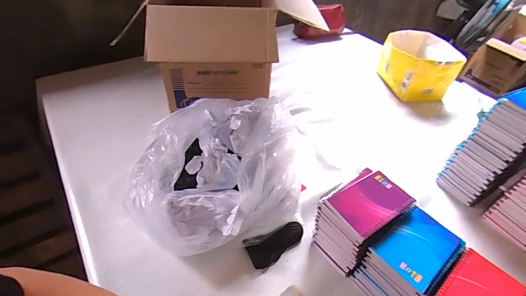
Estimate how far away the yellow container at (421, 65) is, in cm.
97.0
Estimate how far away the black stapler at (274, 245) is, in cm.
53.3
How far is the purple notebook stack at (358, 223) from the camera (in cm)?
50.7
